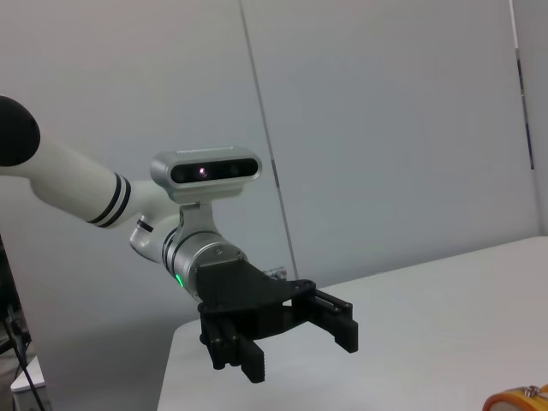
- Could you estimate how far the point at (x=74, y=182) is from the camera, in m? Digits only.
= 0.467
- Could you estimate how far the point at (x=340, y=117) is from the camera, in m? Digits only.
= 0.795
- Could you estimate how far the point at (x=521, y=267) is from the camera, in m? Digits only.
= 0.733
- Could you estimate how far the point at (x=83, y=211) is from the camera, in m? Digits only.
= 0.484
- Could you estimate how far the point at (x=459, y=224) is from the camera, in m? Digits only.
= 0.833
